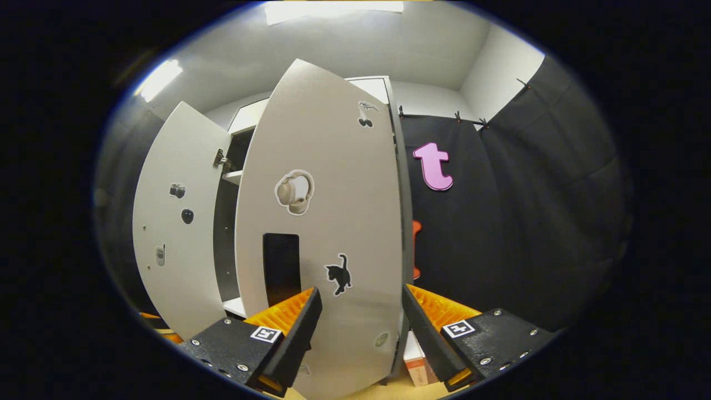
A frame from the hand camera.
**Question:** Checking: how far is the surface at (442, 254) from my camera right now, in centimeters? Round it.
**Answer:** approx. 75 centimeters

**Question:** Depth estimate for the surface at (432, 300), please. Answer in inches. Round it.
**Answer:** approx. 4 inches

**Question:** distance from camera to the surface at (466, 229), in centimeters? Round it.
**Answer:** approx. 76 centimeters

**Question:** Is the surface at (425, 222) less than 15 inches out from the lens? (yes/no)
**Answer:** no

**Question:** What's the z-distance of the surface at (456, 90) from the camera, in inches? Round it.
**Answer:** approx. 65 inches

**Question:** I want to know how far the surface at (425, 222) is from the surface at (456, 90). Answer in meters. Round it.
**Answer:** approx. 2.27 meters

